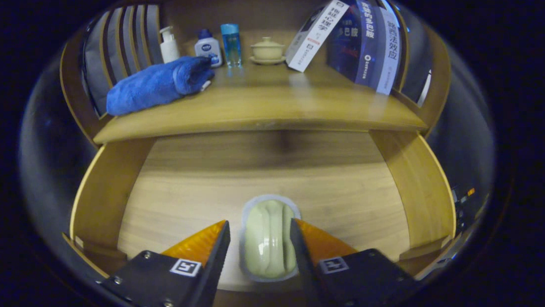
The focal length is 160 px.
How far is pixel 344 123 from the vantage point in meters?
0.160

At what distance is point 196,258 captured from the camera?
0.069 m

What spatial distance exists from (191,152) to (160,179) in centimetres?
8.6

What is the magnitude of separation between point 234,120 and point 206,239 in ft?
0.401

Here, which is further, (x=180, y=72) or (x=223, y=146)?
(x=223, y=146)

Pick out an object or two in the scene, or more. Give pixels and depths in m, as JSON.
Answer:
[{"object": "honey-brown worktop", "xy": [262, 110], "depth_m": 0.165}, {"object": "light wood-grain drawer", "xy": [267, 184], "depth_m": 0.241}]

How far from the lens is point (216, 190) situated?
0.756ft

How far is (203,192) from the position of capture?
225mm

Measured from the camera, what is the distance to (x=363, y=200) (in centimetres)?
21.9

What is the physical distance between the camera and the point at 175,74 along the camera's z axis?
0.513ft

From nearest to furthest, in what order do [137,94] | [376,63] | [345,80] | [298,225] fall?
[298,225], [137,94], [376,63], [345,80]

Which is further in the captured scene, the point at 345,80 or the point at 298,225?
the point at 345,80

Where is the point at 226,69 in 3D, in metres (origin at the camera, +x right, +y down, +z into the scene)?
(-0.101, -0.224, 0.316)

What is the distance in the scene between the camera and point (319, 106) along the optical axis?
0.177 metres

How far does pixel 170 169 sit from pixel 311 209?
251mm

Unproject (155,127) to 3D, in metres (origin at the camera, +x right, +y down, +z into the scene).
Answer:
(-0.131, -0.036, 0.146)

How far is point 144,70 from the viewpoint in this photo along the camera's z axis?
17.4 cm

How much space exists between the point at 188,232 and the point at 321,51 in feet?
1.796
